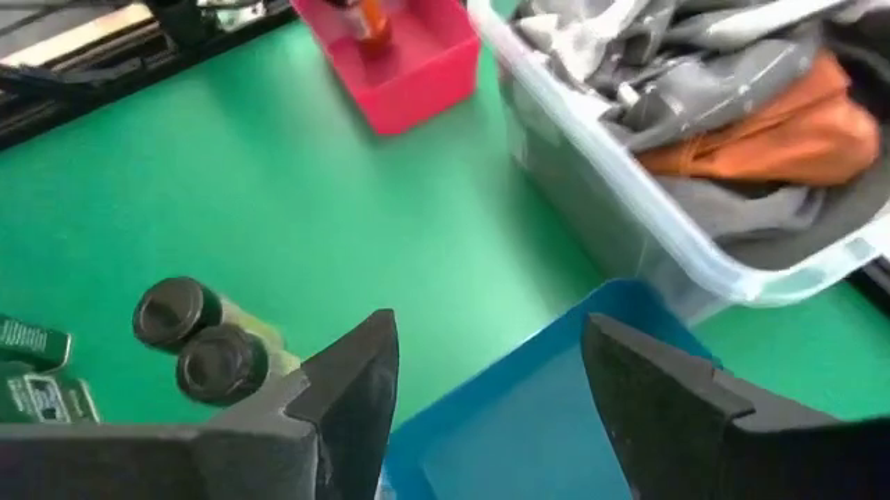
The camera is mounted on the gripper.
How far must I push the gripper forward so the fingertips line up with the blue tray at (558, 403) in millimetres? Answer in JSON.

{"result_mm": 155}

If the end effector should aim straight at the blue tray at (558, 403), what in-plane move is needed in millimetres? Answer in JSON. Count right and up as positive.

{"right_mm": 63, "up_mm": -149}

